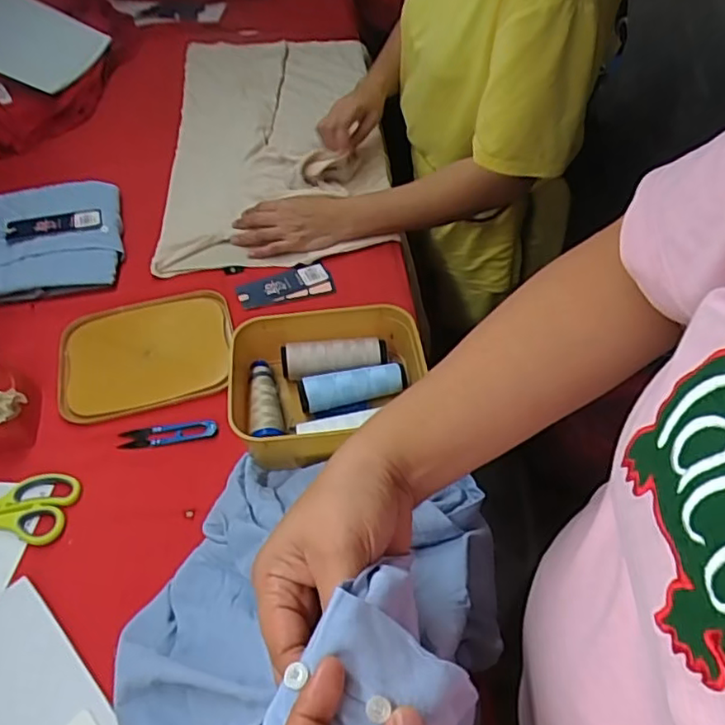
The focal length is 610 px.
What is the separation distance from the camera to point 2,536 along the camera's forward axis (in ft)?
1.897

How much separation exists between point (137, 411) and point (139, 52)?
32.67 inches

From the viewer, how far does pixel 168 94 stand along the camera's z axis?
1.072 metres

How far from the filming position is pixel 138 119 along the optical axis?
3.354 ft

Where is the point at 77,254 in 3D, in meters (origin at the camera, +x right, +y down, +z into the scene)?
(-0.374, -0.141, 0.797)

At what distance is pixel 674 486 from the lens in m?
0.227

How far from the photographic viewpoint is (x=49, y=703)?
48.9cm

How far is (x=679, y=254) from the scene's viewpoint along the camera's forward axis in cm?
31.7

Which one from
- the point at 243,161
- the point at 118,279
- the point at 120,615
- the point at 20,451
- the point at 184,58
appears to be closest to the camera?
the point at 120,615

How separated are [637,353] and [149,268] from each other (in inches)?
24.94

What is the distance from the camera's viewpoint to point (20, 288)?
767mm

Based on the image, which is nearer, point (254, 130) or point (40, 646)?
point (40, 646)

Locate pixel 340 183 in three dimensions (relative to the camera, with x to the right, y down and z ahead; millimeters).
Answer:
(-32, -262, 892)

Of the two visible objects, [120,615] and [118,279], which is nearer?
[120,615]

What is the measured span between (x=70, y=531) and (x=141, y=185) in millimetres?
527

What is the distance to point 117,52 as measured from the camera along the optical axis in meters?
1.118

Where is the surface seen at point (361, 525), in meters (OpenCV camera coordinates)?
(-0.001, 0.085, 0.318)

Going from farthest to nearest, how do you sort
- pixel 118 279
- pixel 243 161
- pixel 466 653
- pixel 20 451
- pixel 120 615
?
1. pixel 243 161
2. pixel 118 279
3. pixel 20 451
4. pixel 120 615
5. pixel 466 653

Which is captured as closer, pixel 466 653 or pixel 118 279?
pixel 466 653

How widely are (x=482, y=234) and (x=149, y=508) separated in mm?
642

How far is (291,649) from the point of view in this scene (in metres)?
0.298

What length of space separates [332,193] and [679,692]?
29.29 inches

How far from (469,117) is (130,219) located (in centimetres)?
51.5
